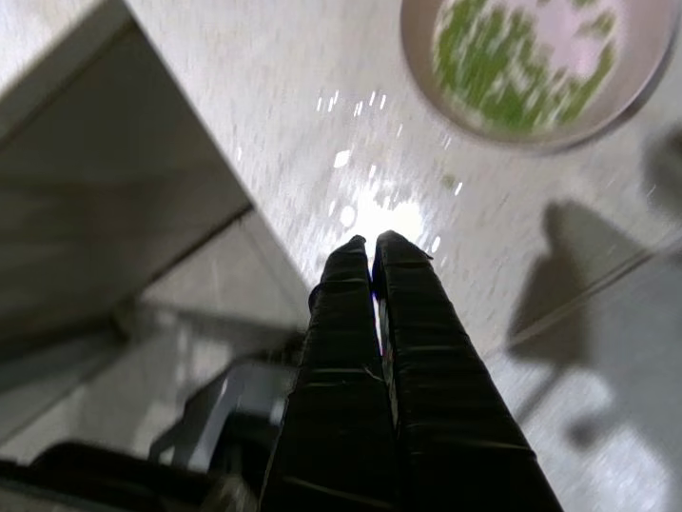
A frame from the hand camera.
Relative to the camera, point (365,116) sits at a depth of 35 cm.
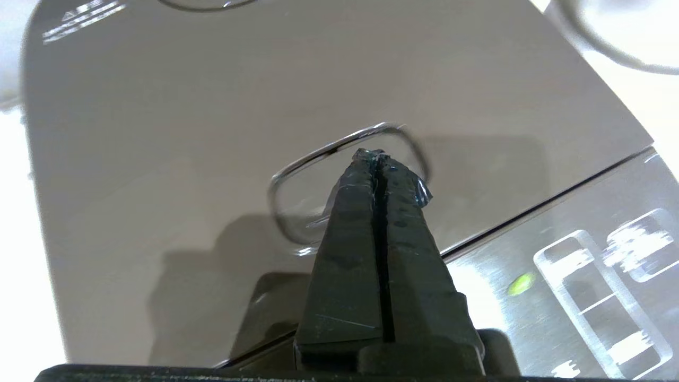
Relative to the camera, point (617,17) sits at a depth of 35 cm.
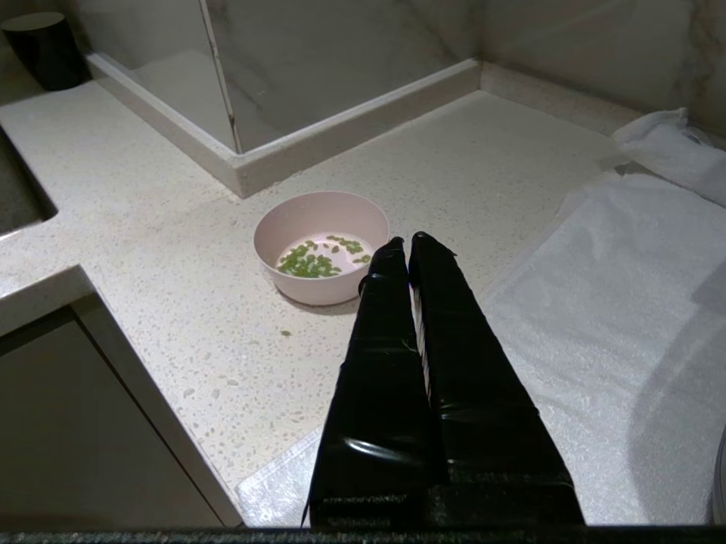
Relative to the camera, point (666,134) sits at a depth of 51 cm.
